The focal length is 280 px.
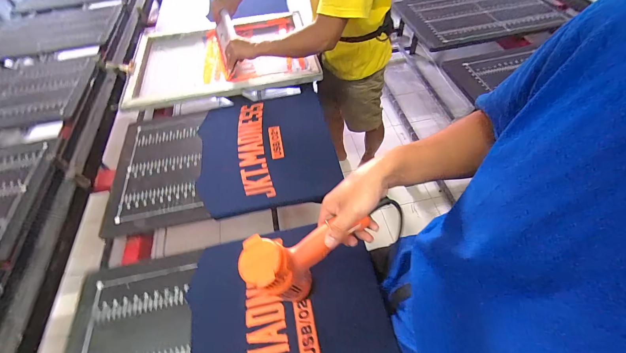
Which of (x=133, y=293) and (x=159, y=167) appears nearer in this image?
(x=133, y=293)

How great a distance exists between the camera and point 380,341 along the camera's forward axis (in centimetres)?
51.4

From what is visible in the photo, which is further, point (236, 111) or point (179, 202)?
point (236, 111)

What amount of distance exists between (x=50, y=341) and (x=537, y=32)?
1.713 metres

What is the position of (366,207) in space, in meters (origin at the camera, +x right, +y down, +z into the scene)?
(0.068, 0.039, 0.361)

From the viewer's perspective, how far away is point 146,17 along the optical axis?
5.237 feet

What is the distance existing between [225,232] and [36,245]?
1.416 ft

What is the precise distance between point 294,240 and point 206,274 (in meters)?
0.197

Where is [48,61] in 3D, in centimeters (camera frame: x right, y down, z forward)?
(-109.7, -47.5, 116.6)

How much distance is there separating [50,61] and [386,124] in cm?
192.6

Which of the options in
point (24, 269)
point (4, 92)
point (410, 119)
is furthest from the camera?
point (410, 119)

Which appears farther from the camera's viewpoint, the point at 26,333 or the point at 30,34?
the point at 30,34

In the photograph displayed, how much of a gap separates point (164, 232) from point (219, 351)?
30.9cm

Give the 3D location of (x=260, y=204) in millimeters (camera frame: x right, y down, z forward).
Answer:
(-132, 69, 711)

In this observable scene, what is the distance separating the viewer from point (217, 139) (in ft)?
2.704

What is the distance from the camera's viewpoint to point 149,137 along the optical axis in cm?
85.6

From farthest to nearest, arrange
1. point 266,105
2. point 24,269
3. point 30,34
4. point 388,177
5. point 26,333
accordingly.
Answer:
point 30,34
point 266,105
point 24,269
point 26,333
point 388,177

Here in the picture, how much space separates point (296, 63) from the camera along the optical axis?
1055mm

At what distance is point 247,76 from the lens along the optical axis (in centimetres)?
102.2

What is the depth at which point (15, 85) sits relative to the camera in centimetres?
112.0

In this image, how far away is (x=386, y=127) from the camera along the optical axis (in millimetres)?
2184

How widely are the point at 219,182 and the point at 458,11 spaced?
4.168 ft

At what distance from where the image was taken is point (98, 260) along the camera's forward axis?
63.6 cm
